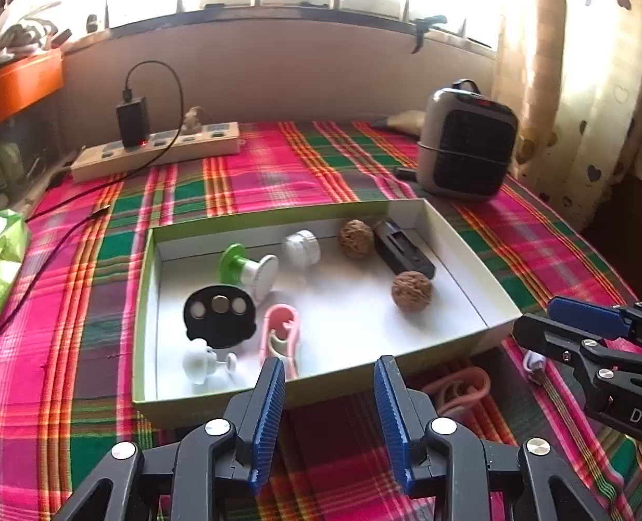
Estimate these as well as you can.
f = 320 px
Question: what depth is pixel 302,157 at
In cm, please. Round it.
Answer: Roughly 42cm.

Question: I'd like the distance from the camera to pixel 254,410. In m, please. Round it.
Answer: About 0.08m from the camera.

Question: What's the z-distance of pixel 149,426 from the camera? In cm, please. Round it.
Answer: Somewhere near 15cm.

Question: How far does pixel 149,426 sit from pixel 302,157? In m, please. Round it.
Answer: 0.36m or so.

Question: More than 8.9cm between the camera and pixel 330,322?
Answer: Yep.

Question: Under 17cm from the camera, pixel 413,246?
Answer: Nope.

